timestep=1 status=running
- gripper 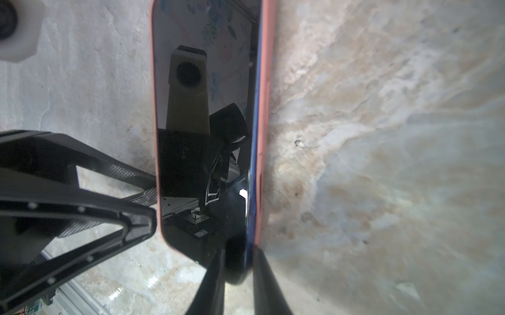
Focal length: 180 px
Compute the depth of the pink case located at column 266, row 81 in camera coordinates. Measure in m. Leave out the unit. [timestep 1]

0.083

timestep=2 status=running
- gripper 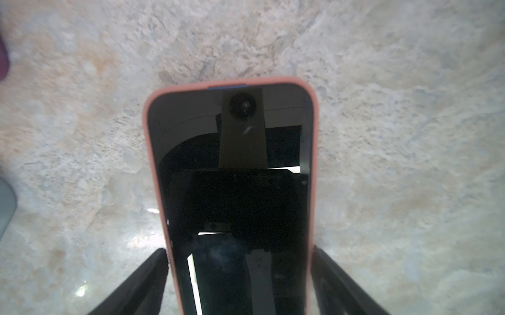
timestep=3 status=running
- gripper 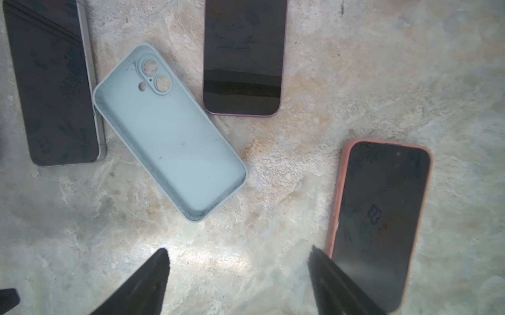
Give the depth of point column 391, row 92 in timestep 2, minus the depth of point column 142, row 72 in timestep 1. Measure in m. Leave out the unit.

-0.042

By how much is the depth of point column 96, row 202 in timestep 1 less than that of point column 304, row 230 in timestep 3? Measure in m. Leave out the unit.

0.092

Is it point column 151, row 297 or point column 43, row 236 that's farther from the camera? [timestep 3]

point column 43, row 236

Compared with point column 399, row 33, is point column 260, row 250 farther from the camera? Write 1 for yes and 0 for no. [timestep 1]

1

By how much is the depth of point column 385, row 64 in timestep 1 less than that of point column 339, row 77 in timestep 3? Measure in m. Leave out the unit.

0.094

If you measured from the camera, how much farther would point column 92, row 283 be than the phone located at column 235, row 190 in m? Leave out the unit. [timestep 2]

0.025

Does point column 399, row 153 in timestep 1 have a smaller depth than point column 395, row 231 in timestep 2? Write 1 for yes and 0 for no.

1

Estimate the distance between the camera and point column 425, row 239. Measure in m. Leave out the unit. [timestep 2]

0.101

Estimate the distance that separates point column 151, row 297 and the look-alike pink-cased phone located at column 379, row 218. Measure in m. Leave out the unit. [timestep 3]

0.185

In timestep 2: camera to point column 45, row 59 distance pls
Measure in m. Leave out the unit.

0.080

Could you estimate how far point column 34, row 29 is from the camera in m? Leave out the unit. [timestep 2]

0.078

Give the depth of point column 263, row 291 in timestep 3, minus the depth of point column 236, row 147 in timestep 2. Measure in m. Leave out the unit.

0.097

